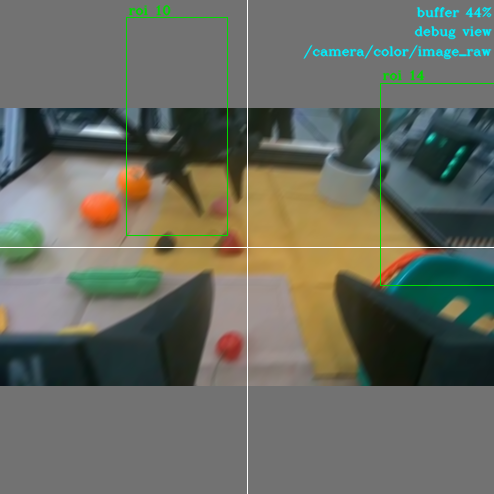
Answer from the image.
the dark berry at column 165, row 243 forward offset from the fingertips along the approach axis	0.226 m
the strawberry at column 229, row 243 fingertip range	0.240 m
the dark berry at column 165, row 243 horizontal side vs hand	left
